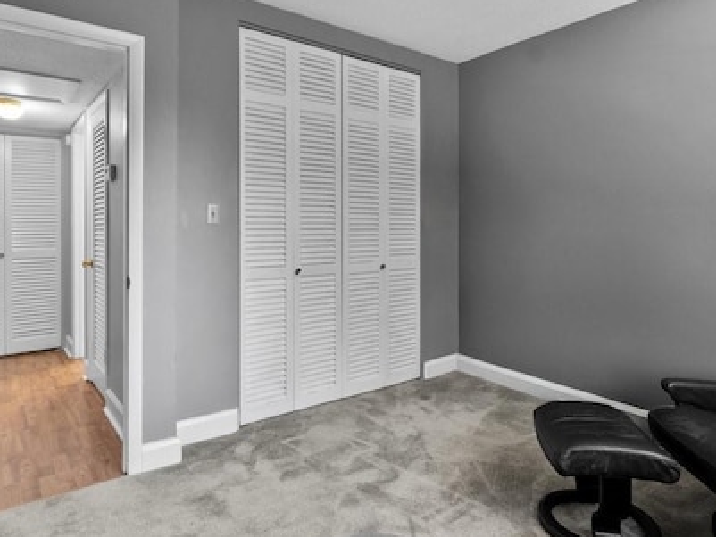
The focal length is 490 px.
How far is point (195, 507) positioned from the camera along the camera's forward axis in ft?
7.42

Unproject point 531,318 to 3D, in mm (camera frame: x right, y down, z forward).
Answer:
(1276, 355, 3632)

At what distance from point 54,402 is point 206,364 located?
4.85 ft

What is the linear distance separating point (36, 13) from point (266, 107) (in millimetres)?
1272

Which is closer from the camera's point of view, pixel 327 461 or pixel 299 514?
pixel 299 514

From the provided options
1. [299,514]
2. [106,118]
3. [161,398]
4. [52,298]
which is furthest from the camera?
[52,298]

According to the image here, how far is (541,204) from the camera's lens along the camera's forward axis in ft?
11.5

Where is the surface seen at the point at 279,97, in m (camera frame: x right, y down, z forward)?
(-0.50, -1.11, 3.09)

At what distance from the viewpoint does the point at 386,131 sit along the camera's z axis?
3.66 m

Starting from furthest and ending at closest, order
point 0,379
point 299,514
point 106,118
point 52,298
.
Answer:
1. point 52,298
2. point 0,379
3. point 106,118
4. point 299,514

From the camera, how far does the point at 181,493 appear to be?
2.38 m

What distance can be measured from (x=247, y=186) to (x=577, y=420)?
7.13 feet

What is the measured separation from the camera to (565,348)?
3427 millimetres

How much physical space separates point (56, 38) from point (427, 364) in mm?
3256

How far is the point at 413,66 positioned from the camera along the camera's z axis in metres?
3.77

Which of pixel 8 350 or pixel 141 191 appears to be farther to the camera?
pixel 8 350

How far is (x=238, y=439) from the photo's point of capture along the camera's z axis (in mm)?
2948

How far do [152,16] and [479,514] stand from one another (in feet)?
9.23

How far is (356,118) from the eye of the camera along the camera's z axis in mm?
3483

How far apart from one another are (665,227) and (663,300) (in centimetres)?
43

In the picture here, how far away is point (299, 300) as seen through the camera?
3.32 m

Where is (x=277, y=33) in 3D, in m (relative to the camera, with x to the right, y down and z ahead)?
(-0.51, -1.51, 3.02)

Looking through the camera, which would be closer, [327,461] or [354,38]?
[327,461]
